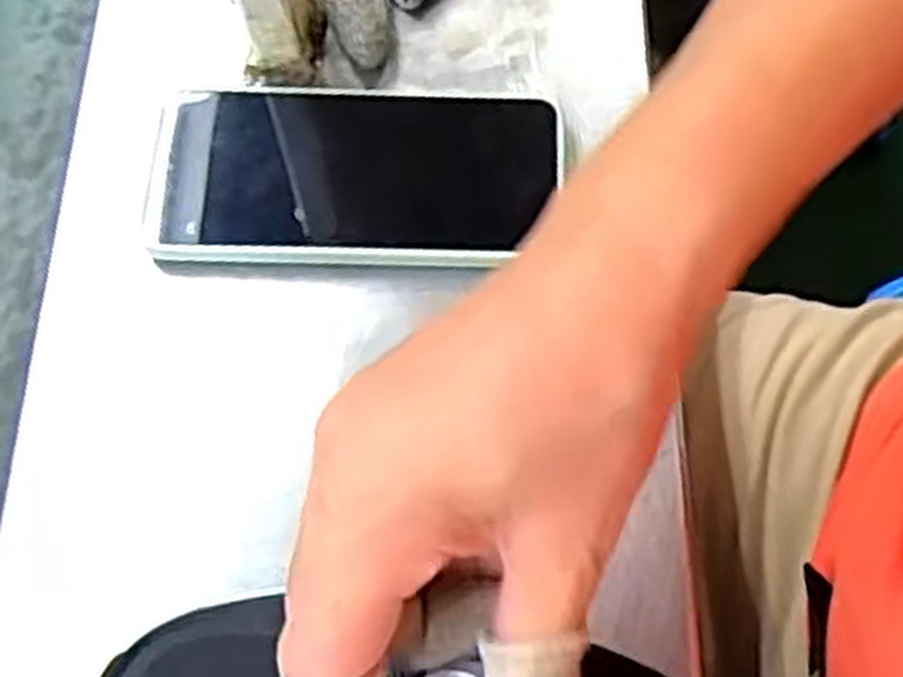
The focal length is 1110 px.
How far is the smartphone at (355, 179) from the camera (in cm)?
43.8
